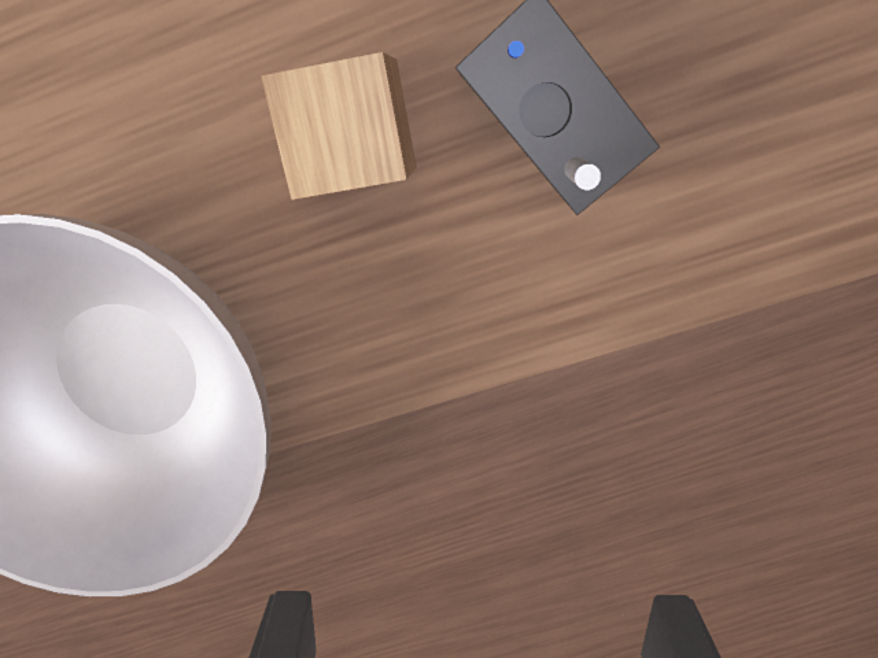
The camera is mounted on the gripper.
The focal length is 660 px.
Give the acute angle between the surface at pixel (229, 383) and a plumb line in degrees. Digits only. 55
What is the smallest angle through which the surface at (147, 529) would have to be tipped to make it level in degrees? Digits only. 57
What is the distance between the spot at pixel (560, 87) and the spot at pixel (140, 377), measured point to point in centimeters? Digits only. 24.9
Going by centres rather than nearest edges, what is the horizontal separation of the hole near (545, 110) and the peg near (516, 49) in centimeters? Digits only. 2.4
